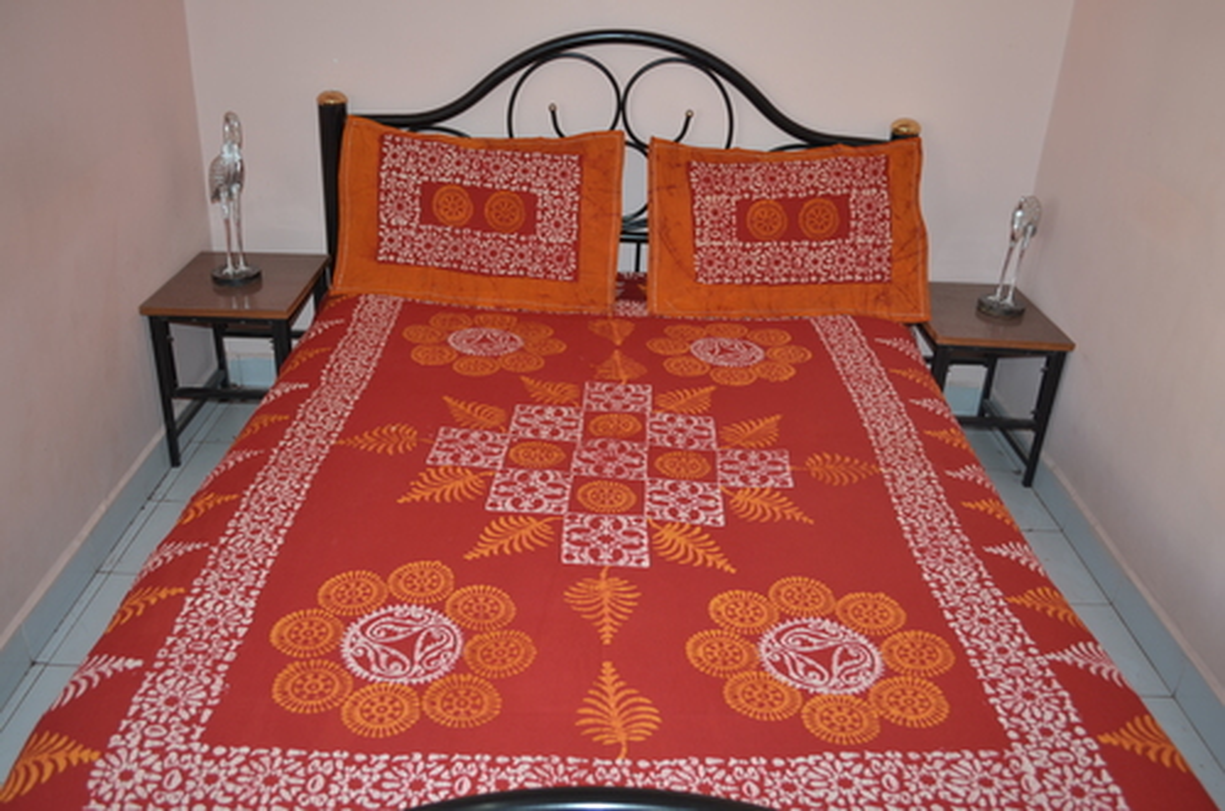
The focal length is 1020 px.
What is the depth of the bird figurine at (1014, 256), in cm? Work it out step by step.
Edges: (1021, 197), (1000, 317)
Physical size: about 32.6 cm
Size in pixels = sqrt((1021 - 1000)^2 + (317 - 197)^2) = 122 px
Distance = focal length * physical size / size in pixels = 1020 * 32.6 / 122 = 272.6 cm
